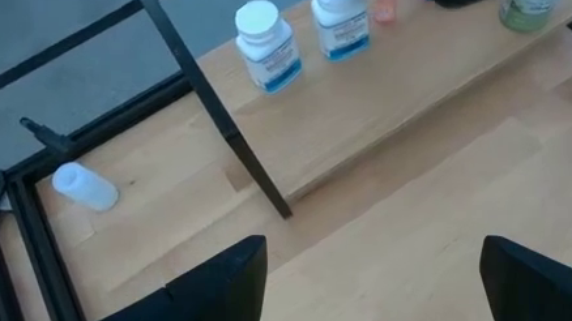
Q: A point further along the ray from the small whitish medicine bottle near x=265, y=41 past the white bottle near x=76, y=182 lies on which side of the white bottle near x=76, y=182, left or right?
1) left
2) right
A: 1
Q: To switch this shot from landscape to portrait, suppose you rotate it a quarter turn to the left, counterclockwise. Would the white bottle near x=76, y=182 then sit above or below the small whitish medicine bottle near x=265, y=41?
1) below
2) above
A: 1
